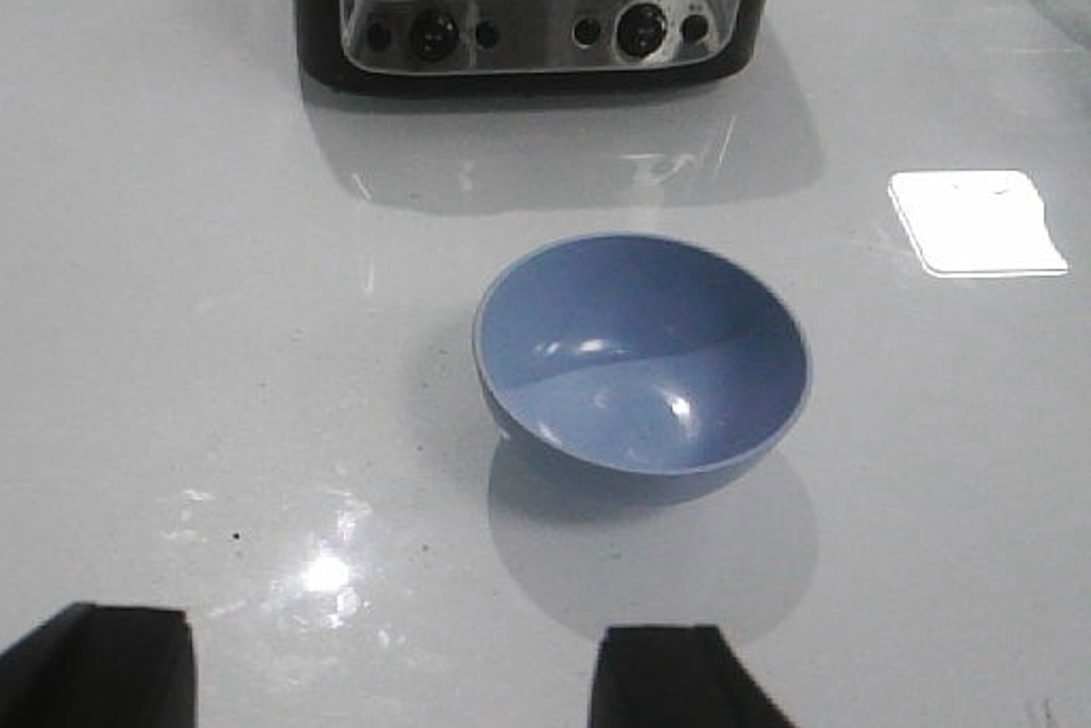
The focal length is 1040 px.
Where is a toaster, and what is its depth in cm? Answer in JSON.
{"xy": [372, 35], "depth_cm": 58.3}
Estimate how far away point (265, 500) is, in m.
0.447
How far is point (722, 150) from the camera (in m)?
0.597
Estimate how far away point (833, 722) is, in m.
0.384
